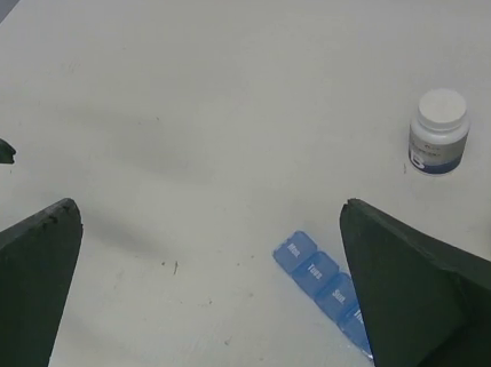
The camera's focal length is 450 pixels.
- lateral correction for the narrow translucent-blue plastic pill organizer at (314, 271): Right.
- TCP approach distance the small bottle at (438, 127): 0.183 metres.
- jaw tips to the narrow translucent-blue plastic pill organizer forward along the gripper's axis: 0.098 metres.
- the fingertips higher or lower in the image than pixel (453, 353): Higher.
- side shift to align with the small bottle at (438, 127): Right by 0.196 metres.
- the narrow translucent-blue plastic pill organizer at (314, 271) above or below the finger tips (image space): Below.
